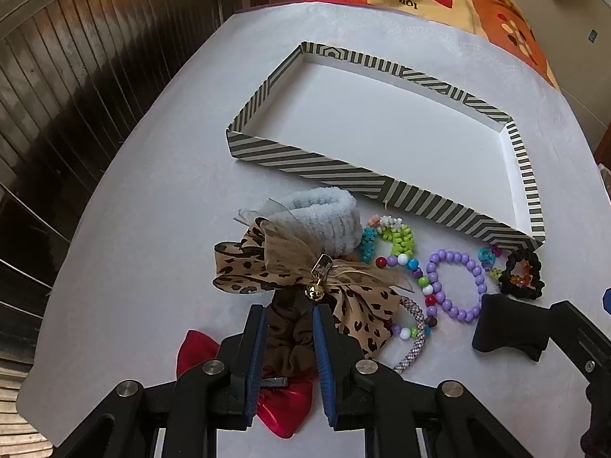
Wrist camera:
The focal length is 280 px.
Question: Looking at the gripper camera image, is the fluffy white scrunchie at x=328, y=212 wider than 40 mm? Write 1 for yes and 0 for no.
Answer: 1

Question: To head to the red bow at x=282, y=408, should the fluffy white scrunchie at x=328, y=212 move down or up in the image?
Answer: Down.

